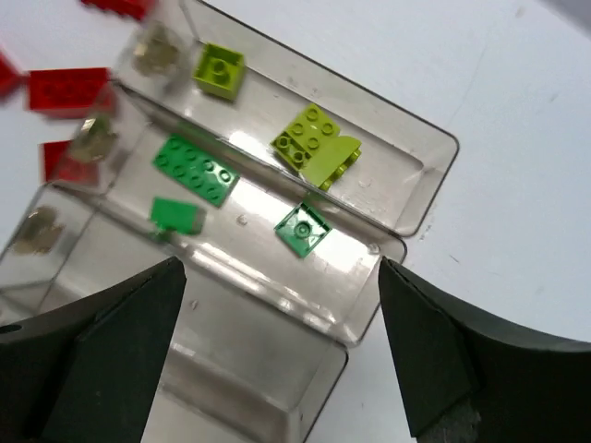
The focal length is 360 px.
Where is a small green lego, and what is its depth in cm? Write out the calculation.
Location: (218, 74)
Edges: (212, 93), (227, 49)
Apparent span = √((227 - 212)² + (93 - 49)²) = 46 px
True span ≈ 3.6 cm
Depth = focal length × true span / apparent span = 360 × 3.6 / 46 = 28.2 cm
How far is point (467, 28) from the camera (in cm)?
31.1
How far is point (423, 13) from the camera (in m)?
0.31
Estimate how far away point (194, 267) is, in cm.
29.2
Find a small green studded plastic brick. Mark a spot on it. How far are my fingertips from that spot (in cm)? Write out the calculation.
Where the fingertips would meet: at (280, 267), depth ≈ 14.9 cm
Small green studded plastic brick: at (181, 161), depth ≈ 28.6 cm
Forward = object depth - fingertip depth = 28.6 - 14.9 = 13.7 cm
Right of the fingertips ≈ -8.4 cm
Down from the fingertips ≈ -6.9 cm
Distance = √(forward² + right² + down²) = √(13.7² + (-8.4)² + (-6.9)²) = 17.5 cm
